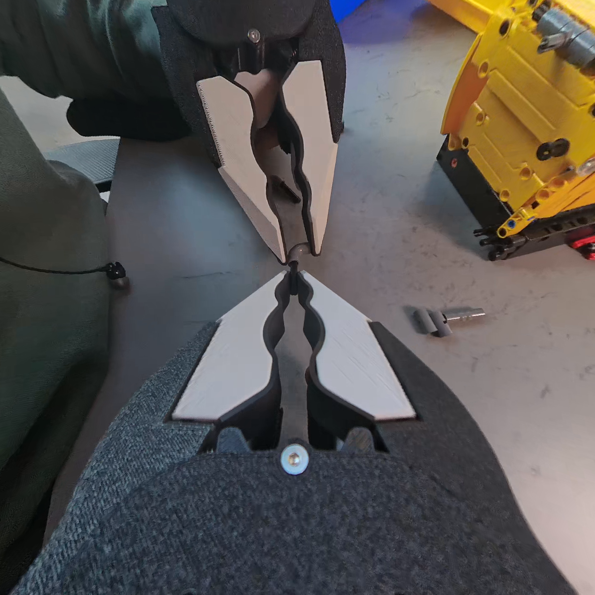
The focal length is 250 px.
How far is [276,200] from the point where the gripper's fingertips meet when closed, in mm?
95

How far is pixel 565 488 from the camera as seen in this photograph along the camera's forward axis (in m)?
0.126

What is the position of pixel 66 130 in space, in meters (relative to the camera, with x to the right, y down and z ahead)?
(-0.519, -0.375, 0.561)

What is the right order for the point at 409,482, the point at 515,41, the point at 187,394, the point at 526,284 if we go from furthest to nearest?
the point at 526,284 > the point at 515,41 > the point at 187,394 > the point at 409,482

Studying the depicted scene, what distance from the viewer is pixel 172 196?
0.227m

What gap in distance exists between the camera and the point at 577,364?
0.481ft

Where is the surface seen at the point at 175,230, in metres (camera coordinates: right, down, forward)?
(-0.104, -0.057, 0.213)

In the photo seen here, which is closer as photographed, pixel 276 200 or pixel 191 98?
pixel 191 98

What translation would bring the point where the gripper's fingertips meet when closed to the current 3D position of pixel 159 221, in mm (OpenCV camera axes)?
(-120, -52, 65)

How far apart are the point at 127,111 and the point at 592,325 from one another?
0.424m

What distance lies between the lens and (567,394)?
0.464 ft

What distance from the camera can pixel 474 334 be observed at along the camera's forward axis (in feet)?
0.520

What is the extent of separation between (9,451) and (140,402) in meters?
0.134

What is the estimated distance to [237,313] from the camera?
0.100m

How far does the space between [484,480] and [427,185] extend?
21.3 cm

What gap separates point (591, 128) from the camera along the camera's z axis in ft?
0.329

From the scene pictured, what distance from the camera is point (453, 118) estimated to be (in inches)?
6.67

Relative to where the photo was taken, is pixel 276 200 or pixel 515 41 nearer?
pixel 515 41

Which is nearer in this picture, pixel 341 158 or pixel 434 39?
pixel 341 158

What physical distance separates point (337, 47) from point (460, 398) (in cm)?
20.7

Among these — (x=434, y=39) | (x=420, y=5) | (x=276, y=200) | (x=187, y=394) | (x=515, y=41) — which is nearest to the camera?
(x=187, y=394)

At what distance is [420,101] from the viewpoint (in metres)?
0.244

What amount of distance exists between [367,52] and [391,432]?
0.384m

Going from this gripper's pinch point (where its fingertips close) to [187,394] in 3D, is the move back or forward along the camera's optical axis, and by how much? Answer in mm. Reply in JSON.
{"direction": "back", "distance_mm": 84}

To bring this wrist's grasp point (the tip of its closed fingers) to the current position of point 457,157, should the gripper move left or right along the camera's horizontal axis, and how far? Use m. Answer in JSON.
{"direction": "right", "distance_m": 0.122}

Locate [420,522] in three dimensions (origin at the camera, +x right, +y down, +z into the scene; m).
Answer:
(0.021, 0.039, 0.043)

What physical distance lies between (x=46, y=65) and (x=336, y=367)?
37.9 centimetres
